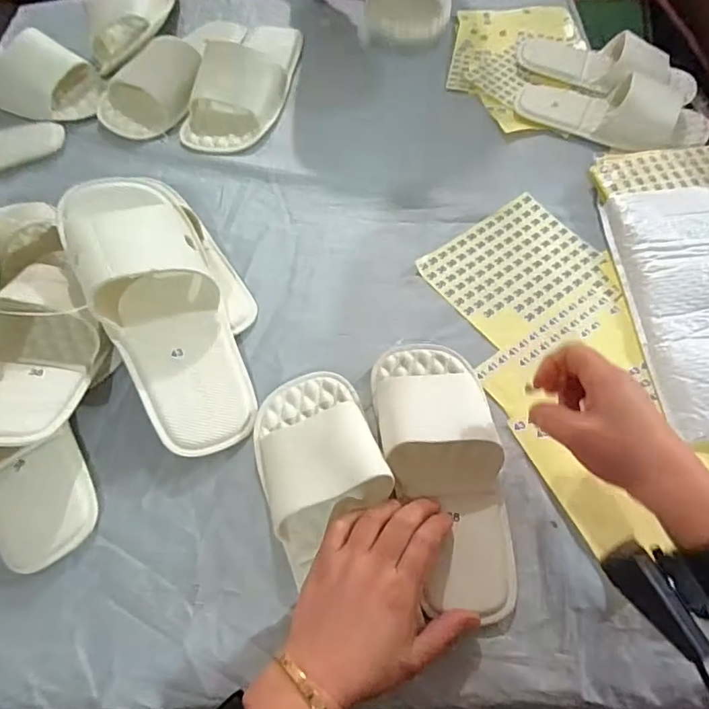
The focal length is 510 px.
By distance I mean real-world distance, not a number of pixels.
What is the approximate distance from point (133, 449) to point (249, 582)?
0.16 metres

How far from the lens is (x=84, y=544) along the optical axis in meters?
0.41

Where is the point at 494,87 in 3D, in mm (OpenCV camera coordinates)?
(187, -359, 688)

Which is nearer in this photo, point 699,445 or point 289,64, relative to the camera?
point 699,445

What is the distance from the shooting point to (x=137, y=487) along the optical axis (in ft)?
1.42

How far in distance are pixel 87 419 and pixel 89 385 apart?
0.04 meters

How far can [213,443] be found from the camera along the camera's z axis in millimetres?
442

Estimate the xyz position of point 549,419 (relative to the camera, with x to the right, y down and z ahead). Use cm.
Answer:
(13.5, 4.5, 35.6)

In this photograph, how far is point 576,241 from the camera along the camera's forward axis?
556 mm

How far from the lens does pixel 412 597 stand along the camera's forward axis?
1.134 ft

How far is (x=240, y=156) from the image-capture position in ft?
2.08

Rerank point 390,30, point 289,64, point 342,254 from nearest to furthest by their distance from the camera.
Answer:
point 342,254
point 390,30
point 289,64

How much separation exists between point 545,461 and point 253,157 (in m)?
0.48

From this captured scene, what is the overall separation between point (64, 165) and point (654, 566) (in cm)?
71.5

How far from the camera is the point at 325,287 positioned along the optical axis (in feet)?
1.76

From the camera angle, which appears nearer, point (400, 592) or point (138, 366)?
point (400, 592)

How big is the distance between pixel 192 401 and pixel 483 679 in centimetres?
31.2

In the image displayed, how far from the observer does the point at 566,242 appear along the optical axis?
0.56m

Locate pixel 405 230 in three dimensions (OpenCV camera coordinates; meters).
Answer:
(0.057, -0.138, 0.570)

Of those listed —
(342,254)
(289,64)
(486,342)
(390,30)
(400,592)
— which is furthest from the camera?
(289,64)

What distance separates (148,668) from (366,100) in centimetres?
66.8

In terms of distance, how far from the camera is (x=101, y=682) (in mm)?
370

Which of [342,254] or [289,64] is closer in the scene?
[342,254]
